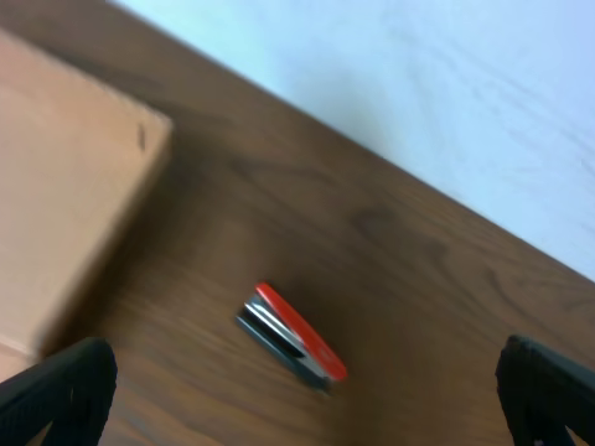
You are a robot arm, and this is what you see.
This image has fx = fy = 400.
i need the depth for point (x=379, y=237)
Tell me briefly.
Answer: From the viewpoint of this photo, point (x=379, y=237) is 43 centimeters away.
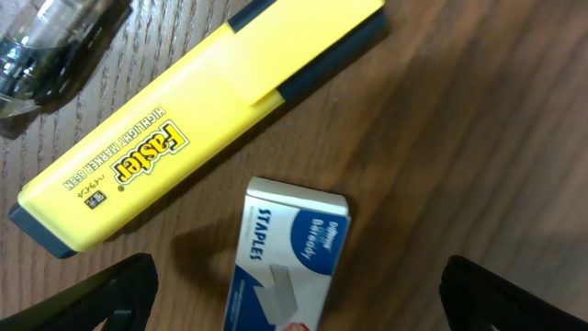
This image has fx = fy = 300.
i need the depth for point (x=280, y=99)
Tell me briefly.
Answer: From the viewpoint of this photo, point (x=280, y=99) is 8 centimeters away.
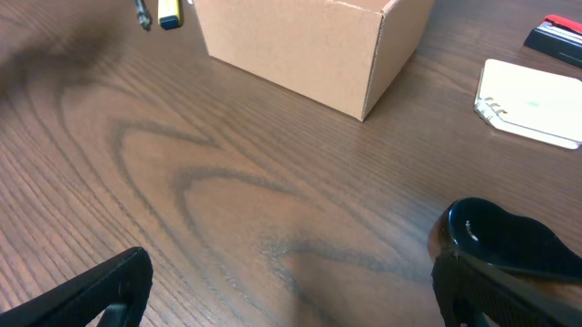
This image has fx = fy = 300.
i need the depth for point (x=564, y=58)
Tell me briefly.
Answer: From the viewpoint of this photo, point (x=564, y=58) is 30 centimeters away.
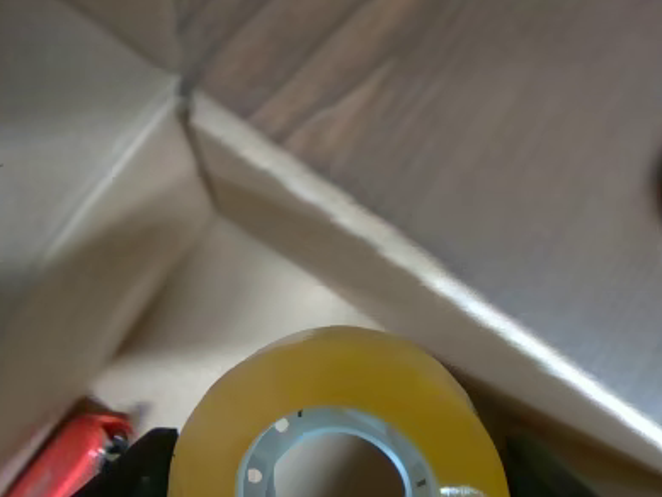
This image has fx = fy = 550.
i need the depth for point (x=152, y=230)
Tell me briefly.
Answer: From the viewpoint of this photo, point (x=152, y=230) is 14 centimeters away.
